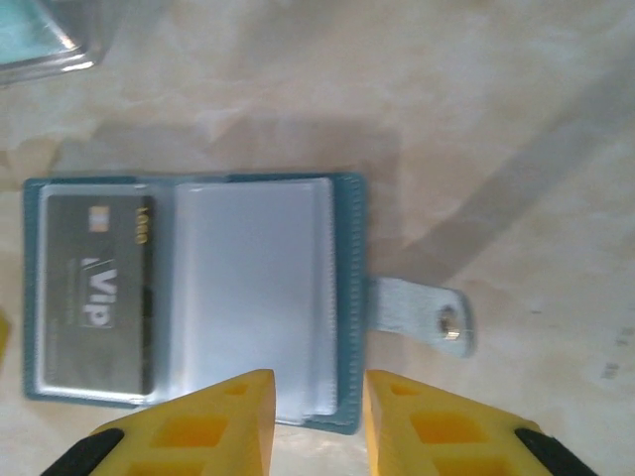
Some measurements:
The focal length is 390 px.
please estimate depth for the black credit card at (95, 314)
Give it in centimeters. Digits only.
17.0
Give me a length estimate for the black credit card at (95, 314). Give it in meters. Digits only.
0.086
